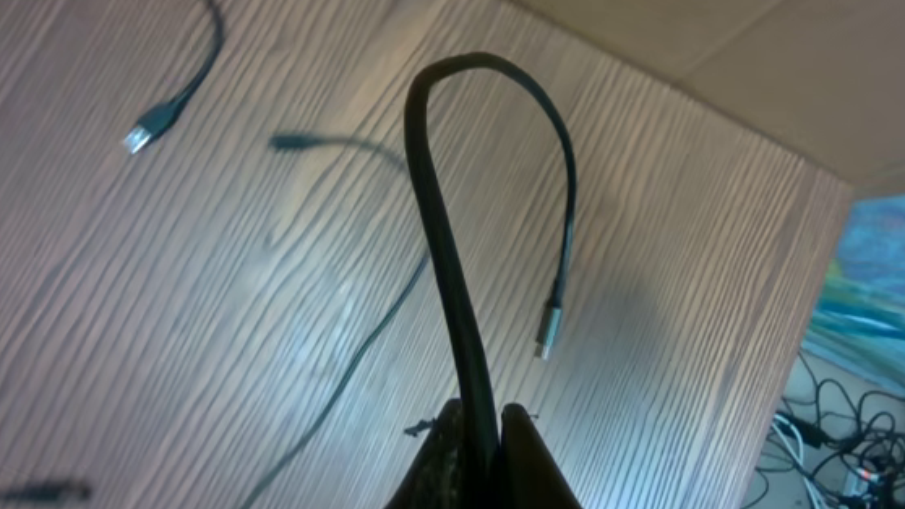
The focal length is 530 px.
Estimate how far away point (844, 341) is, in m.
1.031
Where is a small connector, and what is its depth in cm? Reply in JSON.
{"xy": [161, 117], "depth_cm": 38.2}
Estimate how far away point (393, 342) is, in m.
0.392
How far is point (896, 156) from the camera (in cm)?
39.0
